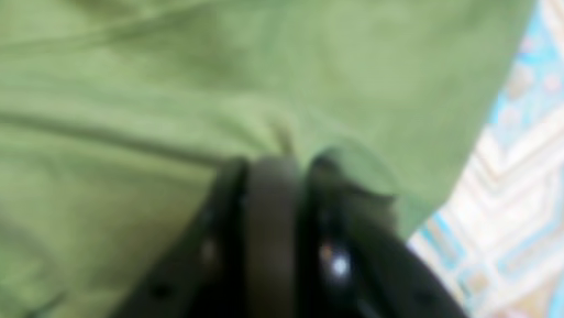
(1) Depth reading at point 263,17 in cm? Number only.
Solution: 16.3
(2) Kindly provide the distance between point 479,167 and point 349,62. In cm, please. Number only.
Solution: 4.5
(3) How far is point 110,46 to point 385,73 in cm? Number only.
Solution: 7.7
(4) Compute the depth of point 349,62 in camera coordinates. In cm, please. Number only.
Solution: 15.8
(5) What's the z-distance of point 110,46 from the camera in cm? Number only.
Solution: 17.5
